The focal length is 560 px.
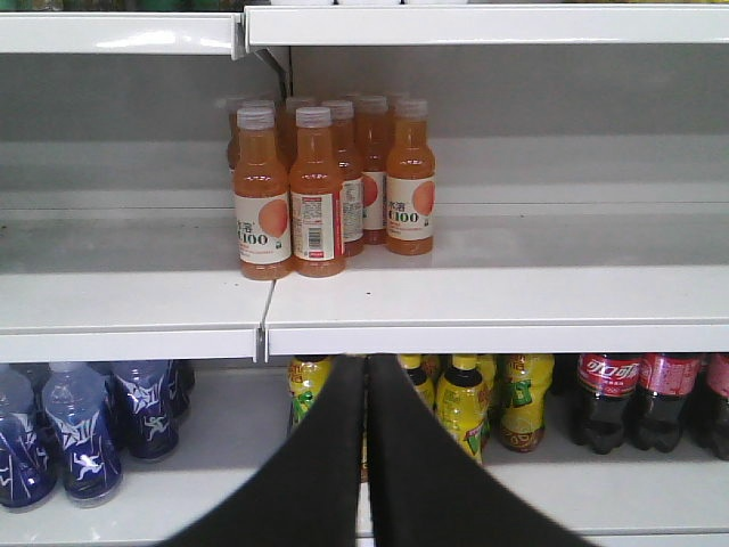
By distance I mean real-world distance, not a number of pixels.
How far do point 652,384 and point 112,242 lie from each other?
2.541ft

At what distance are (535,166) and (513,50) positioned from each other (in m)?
0.176

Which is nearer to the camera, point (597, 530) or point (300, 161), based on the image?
point (300, 161)

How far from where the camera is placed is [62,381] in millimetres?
687

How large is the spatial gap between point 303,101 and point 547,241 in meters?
0.385

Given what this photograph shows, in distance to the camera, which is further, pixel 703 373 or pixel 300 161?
pixel 703 373

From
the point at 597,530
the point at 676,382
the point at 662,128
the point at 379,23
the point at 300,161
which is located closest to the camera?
the point at 379,23

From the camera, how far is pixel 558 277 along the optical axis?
0.686 meters

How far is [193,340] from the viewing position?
0.581m

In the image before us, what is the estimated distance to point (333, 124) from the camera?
26.07 inches

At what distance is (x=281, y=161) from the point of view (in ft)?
2.147

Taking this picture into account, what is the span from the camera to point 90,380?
70.0 cm

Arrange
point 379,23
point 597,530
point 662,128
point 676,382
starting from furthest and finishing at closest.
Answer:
1. point 662,128
2. point 676,382
3. point 597,530
4. point 379,23

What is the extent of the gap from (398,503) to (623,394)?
817mm

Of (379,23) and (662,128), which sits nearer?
(379,23)

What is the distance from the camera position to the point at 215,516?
0.209 feet

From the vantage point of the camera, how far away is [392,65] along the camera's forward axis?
81.5 centimetres

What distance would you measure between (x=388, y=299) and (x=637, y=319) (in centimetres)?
26.1

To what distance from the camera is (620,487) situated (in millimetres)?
768

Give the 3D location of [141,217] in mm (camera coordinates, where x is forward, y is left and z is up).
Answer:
(882, 342, 61)

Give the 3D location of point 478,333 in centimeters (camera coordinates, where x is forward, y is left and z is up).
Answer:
(58.4, -12.1, -8.0)

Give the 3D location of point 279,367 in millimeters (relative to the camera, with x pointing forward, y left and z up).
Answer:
(1017, 148, -201)

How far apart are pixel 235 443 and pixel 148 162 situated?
0.444 m
